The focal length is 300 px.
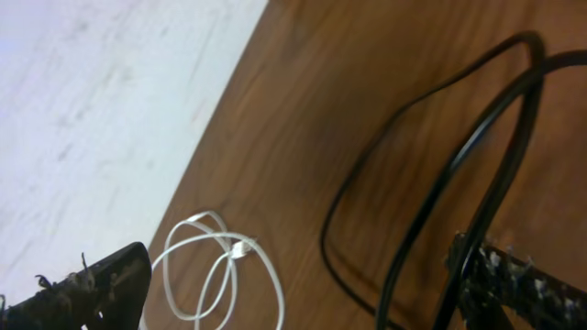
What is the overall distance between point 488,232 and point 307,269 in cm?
12.6

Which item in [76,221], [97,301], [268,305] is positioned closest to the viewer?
[97,301]

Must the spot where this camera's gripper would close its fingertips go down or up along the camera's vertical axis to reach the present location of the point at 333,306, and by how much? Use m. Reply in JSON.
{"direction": "down", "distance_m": 0.066}

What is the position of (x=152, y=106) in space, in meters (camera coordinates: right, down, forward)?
(-0.158, -0.065, 0.340)

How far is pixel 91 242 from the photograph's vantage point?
346 millimetres

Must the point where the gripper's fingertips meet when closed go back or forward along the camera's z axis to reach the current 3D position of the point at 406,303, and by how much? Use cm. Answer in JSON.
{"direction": "forward", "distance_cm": 8.4}

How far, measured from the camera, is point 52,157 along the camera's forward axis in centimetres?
29.5

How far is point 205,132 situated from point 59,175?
16.3 centimetres

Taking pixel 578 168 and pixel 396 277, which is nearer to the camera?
pixel 578 168

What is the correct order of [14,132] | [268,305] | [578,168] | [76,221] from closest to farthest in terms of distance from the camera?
[578,168]
[268,305]
[14,132]
[76,221]

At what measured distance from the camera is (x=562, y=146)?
0.508 feet

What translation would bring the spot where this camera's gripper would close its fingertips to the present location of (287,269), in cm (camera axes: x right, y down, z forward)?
(-0.2, 5.1, 14.8)

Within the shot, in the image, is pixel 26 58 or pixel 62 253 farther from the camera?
pixel 62 253

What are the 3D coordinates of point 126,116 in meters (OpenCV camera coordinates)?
(-0.181, -0.052, 0.326)

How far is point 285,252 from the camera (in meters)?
0.249

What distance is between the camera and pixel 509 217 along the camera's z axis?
15.9 centimetres

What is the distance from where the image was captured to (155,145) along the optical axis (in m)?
0.356

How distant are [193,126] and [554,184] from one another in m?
0.351

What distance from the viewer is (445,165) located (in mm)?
184

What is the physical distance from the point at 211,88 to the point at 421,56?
9.96 inches

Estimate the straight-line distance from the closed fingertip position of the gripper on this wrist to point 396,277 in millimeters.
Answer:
116

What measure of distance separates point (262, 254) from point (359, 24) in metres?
0.228

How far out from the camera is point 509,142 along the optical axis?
6.51 inches

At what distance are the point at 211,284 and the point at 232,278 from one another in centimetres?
3.2

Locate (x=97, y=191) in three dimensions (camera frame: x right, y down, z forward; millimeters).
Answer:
(-217, 31, 332)

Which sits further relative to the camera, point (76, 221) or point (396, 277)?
point (76, 221)

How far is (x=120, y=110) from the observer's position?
0.320m
